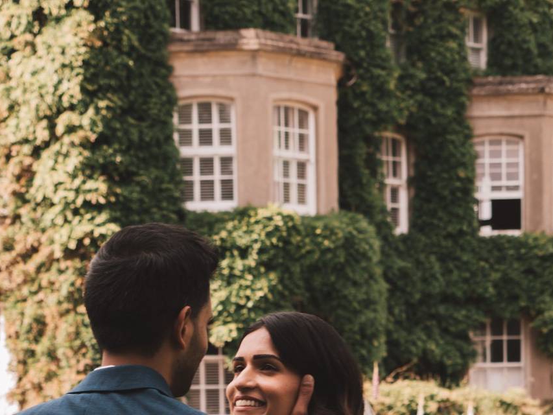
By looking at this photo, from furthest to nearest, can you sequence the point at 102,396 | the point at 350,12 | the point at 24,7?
the point at 350,12 > the point at 24,7 > the point at 102,396

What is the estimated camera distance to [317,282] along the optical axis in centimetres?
1695

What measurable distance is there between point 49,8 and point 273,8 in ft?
13.0

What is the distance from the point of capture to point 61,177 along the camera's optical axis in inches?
615

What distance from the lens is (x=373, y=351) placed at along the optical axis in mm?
17597

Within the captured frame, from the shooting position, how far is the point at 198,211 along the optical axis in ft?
55.5

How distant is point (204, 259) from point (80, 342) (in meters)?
13.5

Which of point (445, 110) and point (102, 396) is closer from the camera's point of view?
point (102, 396)

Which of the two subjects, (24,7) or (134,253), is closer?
(134,253)

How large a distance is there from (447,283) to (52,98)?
31.2 ft

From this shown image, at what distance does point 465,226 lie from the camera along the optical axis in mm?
21168

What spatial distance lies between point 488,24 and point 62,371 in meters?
12.5

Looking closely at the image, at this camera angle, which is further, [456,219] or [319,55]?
[456,219]

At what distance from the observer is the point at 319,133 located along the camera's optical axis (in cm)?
1809

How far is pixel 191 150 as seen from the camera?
17002mm

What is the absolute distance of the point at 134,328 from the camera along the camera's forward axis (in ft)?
8.71

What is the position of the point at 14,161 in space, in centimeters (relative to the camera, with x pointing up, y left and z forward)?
(73, 417, 1614)

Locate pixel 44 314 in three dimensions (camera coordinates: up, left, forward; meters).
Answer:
(-1.70, 3.68, 16.10)

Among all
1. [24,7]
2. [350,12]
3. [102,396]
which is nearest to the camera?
[102,396]

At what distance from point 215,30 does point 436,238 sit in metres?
6.76

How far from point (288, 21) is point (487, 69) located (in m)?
6.16

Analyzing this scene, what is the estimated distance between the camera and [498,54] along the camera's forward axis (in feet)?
73.0

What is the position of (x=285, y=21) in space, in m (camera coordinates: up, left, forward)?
(3.27, -0.16, 17.85)
